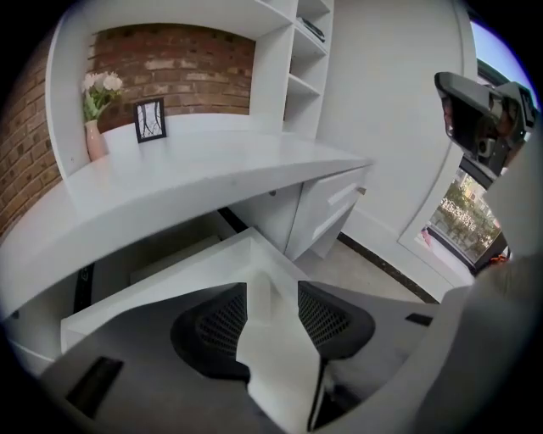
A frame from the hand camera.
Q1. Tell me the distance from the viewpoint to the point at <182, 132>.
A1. I'd say 41.9 centimetres.

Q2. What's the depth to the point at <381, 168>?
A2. Somewhere near 60.9 centimetres.

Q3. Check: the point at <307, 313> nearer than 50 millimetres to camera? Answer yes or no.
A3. No.

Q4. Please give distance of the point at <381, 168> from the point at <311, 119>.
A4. I'd say 50.7 centimetres.

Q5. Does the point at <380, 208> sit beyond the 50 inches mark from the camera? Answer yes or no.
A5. No.

